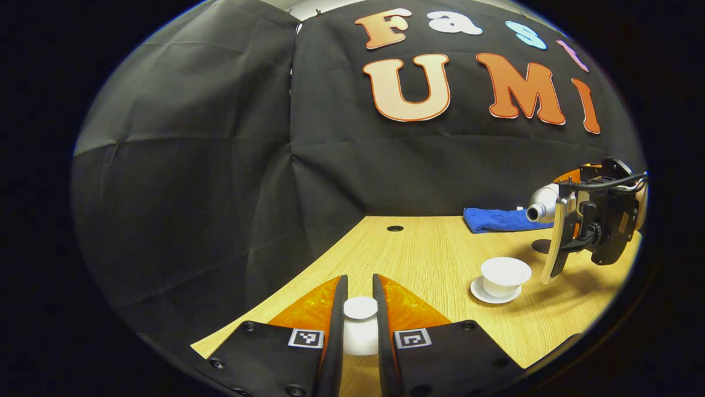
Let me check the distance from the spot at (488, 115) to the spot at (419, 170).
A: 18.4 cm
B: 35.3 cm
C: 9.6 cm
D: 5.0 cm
B
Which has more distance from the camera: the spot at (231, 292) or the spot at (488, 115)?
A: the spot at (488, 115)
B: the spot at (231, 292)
A
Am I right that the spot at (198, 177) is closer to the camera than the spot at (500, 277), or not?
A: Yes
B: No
B
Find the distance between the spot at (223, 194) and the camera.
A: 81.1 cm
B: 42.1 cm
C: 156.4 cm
B
